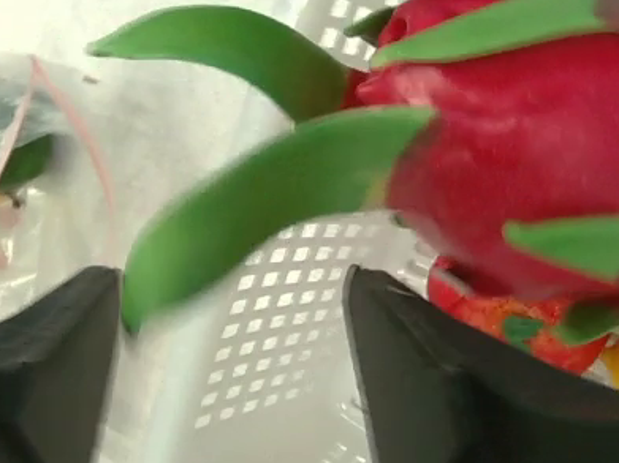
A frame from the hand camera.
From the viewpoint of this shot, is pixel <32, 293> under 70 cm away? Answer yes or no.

yes

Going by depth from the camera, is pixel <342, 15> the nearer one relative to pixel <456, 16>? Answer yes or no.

no

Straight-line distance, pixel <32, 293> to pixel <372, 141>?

36.3 cm

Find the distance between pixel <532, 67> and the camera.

11.9 cm

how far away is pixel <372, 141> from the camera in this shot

12.0 cm

